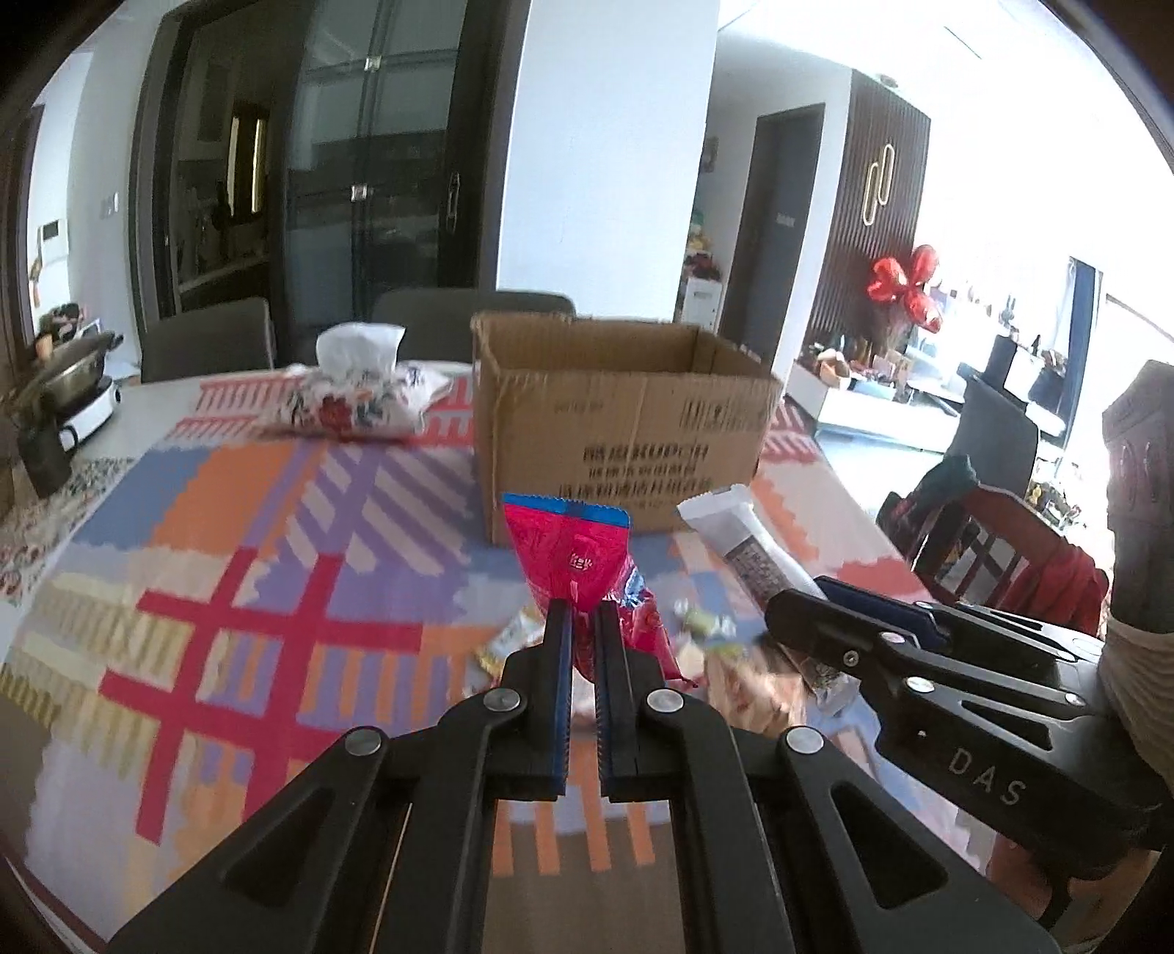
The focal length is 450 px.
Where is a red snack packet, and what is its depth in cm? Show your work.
Location: (572, 544)
Endpoints: (537, 605), (638, 571)
Size in pixels = sqrt((638 - 537)^2 + (605 - 571)^2) = 107 px
Real size: about 3.1 cm
Distance = focal length * real size / size in pixels = 450 * 3.1 / 107 = 13.0 cm
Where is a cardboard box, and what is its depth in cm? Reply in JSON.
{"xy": [633, 415], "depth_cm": 30.9}
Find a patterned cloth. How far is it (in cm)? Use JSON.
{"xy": [254, 597], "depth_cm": 27.4}
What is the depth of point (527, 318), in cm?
38.5
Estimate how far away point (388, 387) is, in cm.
45.4
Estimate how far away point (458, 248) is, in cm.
128.1
